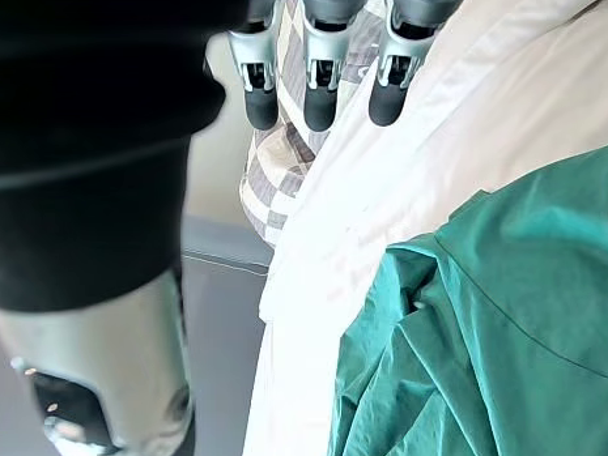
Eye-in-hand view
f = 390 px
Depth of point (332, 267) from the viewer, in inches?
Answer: ~26.0 inches.
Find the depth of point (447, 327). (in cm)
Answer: ~31.4 centimetres.
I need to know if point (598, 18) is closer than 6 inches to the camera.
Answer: No.
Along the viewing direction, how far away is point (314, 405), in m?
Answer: ~0.584 metres.
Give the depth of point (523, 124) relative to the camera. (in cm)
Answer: ~34.7 centimetres.
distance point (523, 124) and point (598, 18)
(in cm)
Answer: ~10.2 centimetres.
